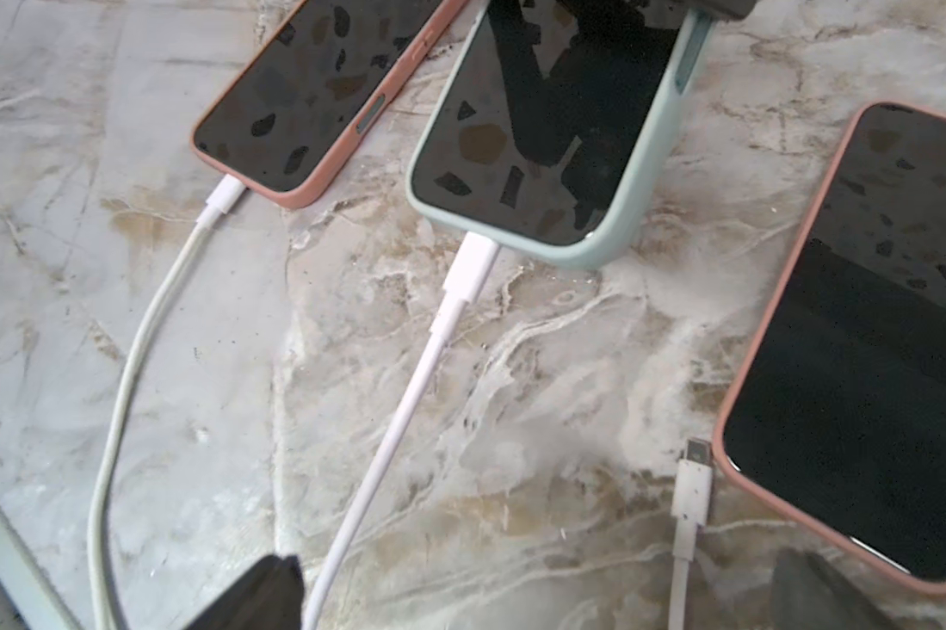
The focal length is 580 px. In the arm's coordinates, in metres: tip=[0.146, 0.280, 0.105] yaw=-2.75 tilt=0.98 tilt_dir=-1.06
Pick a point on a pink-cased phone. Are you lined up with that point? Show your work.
Pink-cased phone: pixel (788, 509)
Spot straight below the gripper: (595, 589)
Offset right in the image ≈ 0.057 m
Offset up in the image ≈ 0.020 m
Image right, in the arm's axes = (cos(yaw), sin(yaw)) = (cos(-2.75), sin(-2.75)) = (-0.924, -0.382)
Image up, in the arm's axes = (-sin(yaw), cos(yaw)) = (0.382, -0.924)
Move = offset right × image right + offset up × image up = 0.057 × (-0.924, -0.382) + 0.020 × (0.382, -0.924) = (-0.045, -0.040) m
New position = tip + move = (0.146, 0.280) + (-0.045, -0.040) = (0.101, 0.240) m
Distance to move = √((-0.045)² + (-0.040)²) = 0.060 m
Lined up (within 0.02 m)? 0.060 ≥ 0.02, so no
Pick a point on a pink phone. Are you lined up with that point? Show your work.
Pink phone: pixel (288, 121)
Spot straight below the gripper: (595, 589)
Offset right in the image ≈ -0.130 m
Offset up in the image ≈ 0.168 m
Image right, in the arm's axes = (cos(yaw), sin(yaw)) = (cos(-2.75), sin(-2.75)) = (-0.924, -0.382)
Image up, in the arm's axes = (-sin(yaw), cos(yaw)) = (0.382, -0.924)
Move = offset right × image right + offset up × image up = -0.130 × (-0.924, -0.382) + 0.168 × (0.382, -0.924) = (0.184, -0.106) m
New position = tip + move = (0.146, 0.280) + (0.184, -0.106) = (0.330, 0.174) m
Distance to move = √(0.184² + (-0.106)²) = 0.212 m
Lined up (within 0.02 m)? 0.212 ≥ 0.02, so no
